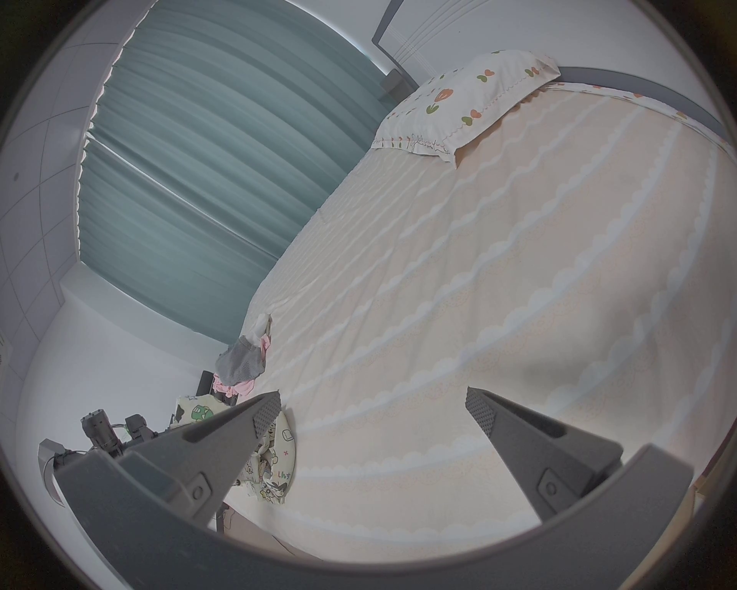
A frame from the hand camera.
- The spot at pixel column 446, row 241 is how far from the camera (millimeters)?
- 259 mm.
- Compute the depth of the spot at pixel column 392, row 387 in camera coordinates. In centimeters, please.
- 22.2 cm.
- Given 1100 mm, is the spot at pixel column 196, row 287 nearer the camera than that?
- No.
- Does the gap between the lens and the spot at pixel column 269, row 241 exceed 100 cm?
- Yes.
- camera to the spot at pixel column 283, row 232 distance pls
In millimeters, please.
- 1538 mm.
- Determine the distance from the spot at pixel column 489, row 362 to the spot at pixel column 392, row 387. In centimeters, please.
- 11.5 cm.
